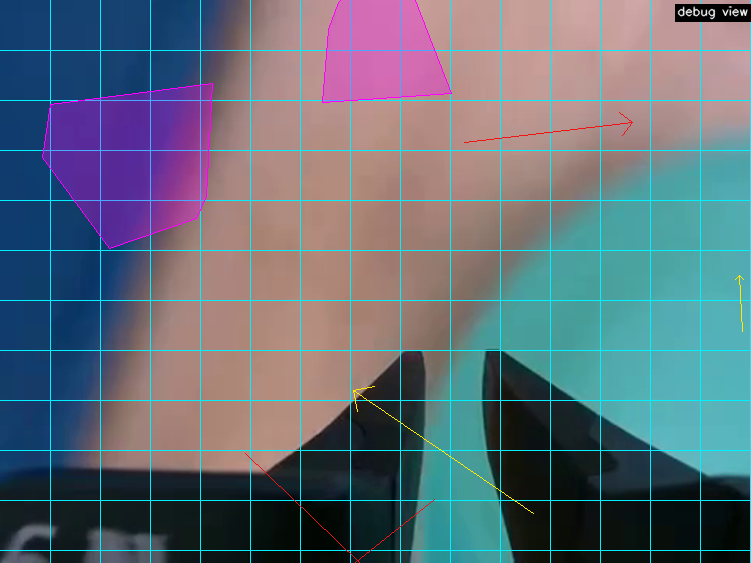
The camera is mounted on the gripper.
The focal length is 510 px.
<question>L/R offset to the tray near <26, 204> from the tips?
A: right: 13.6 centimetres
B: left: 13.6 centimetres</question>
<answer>B</answer>
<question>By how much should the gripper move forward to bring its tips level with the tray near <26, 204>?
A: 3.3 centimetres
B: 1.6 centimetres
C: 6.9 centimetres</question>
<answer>C</answer>
